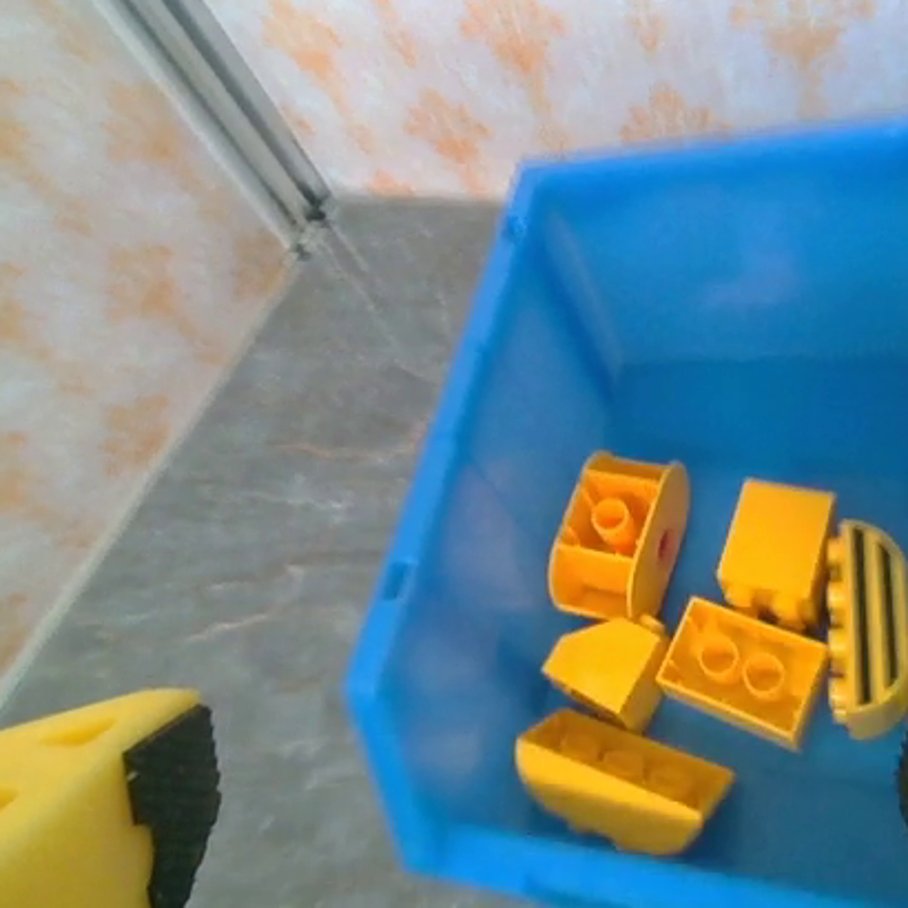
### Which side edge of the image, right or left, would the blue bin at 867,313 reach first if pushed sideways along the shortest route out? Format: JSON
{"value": "right"}

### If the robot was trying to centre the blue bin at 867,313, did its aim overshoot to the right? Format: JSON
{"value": "no"}

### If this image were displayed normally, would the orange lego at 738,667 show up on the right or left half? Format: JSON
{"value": "right"}

